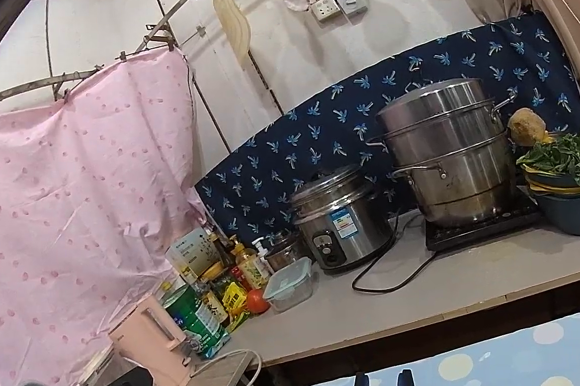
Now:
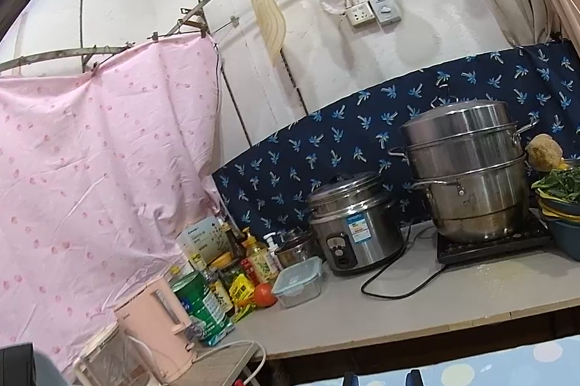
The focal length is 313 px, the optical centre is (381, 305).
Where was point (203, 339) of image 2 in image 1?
[201, 351]
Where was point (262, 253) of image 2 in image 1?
[251, 259]
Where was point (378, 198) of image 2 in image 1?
[360, 191]
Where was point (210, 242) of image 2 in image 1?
[199, 253]
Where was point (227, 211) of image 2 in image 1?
[214, 220]
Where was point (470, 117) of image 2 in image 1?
[444, 97]
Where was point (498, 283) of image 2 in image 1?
[491, 266]
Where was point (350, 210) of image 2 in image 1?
[333, 206]
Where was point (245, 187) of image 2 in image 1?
[229, 195]
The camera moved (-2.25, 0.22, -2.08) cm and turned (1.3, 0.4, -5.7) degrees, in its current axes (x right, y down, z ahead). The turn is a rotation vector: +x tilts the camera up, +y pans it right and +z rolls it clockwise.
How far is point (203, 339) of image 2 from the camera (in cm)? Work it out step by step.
Same point in image 1: (201, 351)
Lens distortion: too large to triangulate
Depth ≈ 81.3 cm
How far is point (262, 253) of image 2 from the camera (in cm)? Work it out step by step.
Same point in image 1: (251, 259)
Lens distortion: too large to triangulate
Depth ≈ 104.1 cm
